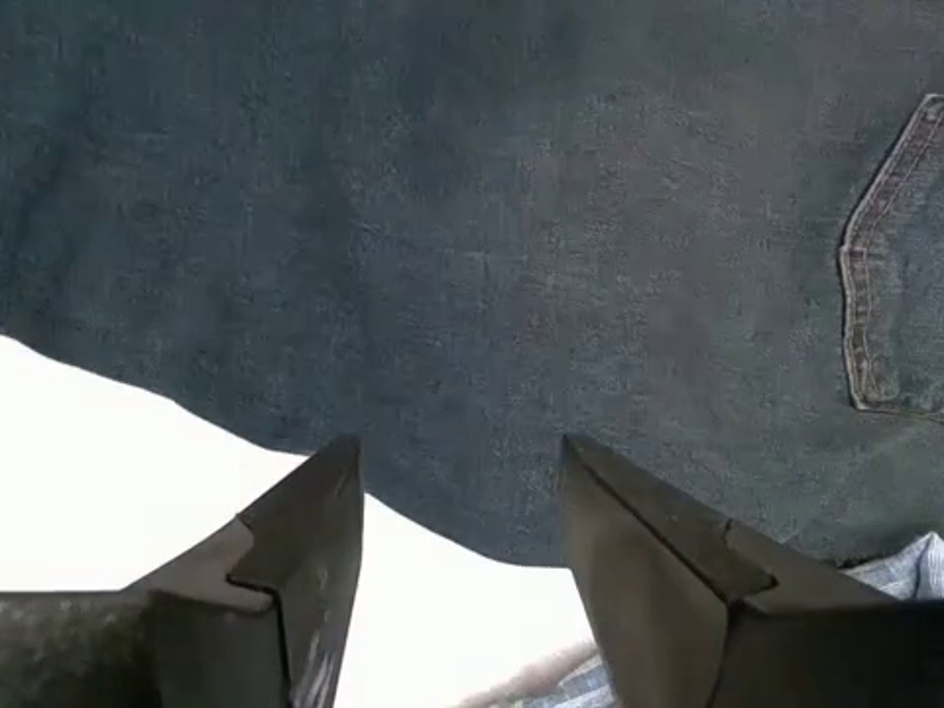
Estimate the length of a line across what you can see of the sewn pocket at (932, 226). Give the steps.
Real span ≈ 13.2 cm
Edge pixels: (932, 95), (932, 417)
Apparent span = 417 - 95 = 322 px
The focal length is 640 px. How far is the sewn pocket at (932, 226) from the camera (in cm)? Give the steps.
Distance from the camera = focal length × real span / apparent span = 640 × 13.2 / 322 = 26.2 cm
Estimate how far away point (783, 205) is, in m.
0.263
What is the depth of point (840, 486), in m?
0.265
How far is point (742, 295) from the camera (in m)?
0.265
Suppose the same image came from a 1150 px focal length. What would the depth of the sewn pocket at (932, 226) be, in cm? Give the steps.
Distance from the camera = focal length × real span / apparent span = 1150 × 13.2 / 322 = 47.1 cm
